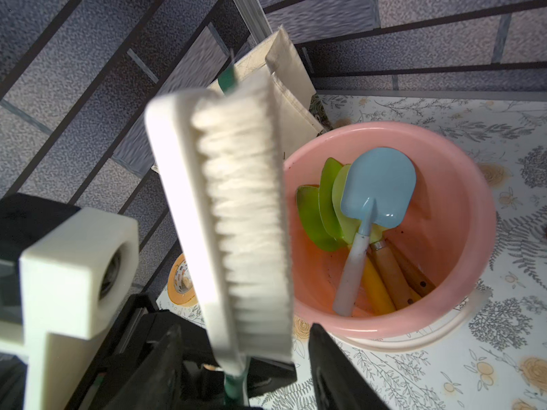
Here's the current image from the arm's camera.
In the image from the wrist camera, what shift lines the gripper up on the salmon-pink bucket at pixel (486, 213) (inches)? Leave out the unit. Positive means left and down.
-7.2, -0.2
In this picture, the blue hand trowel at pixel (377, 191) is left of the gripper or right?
right
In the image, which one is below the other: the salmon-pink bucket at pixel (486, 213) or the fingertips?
The fingertips.
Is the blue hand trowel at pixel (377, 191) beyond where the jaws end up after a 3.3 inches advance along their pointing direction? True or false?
True.
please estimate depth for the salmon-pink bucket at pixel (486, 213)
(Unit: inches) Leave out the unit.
6.8
